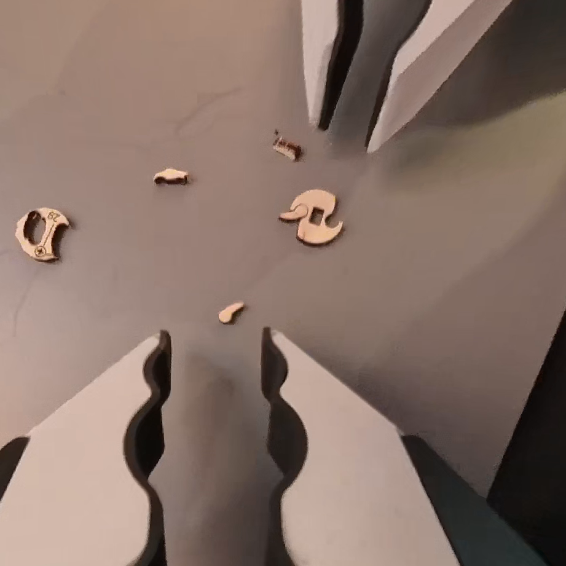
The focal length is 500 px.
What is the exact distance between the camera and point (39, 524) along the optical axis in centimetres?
6.5

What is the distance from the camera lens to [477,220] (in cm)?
18.7

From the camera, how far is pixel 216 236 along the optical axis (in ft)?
0.57

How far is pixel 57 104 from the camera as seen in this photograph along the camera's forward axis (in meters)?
0.18

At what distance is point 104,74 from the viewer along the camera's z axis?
187 millimetres

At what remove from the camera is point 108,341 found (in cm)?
16.1

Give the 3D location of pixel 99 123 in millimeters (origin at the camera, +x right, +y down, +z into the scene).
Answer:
(-66, -53, 182)

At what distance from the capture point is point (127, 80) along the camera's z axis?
187mm

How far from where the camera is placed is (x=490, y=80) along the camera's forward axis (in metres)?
0.20

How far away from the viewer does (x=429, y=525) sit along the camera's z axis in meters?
0.07
